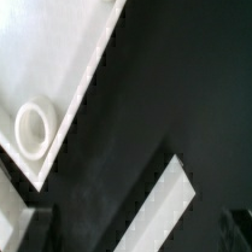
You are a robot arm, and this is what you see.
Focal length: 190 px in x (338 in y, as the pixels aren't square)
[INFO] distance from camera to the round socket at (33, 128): 20.9 cm
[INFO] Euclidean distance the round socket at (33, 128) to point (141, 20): 13.5 cm
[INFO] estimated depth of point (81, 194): 22.7 cm
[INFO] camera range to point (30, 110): 20.2 cm
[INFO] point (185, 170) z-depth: 23.1 cm
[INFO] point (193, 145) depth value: 22.7 cm
